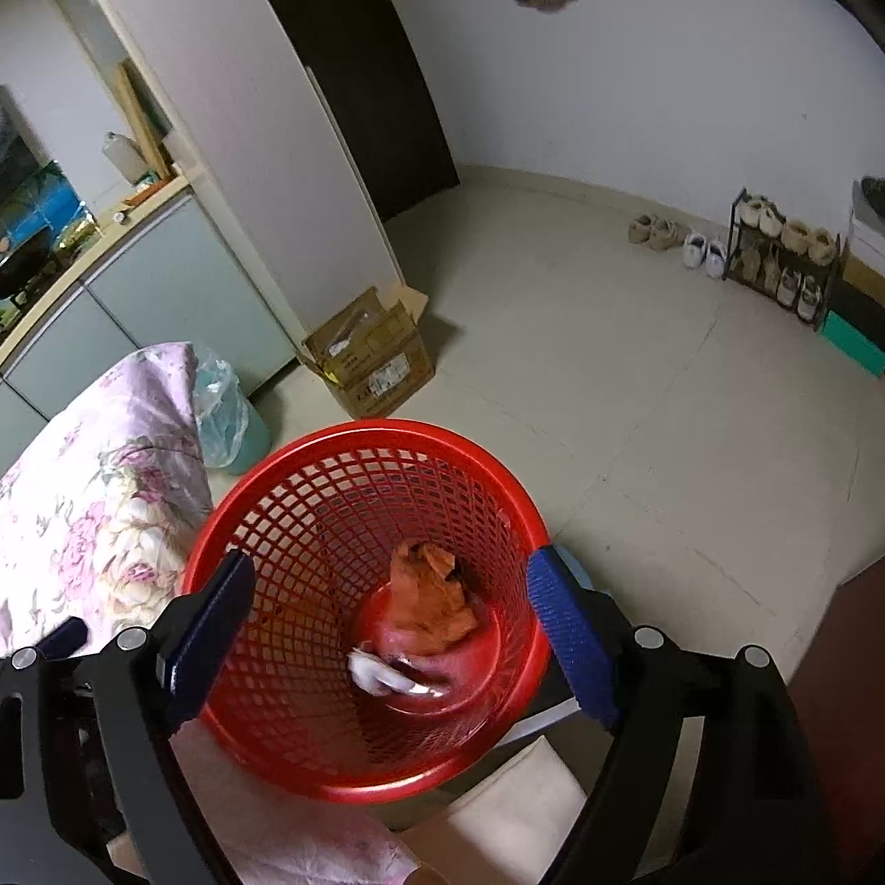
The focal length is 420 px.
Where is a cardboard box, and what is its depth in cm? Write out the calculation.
Position in the image: (369, 355)
Opposite edges: (331, 390), (421, 315)
Size in the image = √((421 − 331)² + (390 − 315)²) = 117 px
Actual size ≈ 30.1 cm
Depth = focal length × actual size ÷ size in the image = 420 × 30.1 ÷ 117 = 108.1 cm
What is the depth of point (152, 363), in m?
0.43
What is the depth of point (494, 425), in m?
1.02
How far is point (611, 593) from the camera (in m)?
0.71
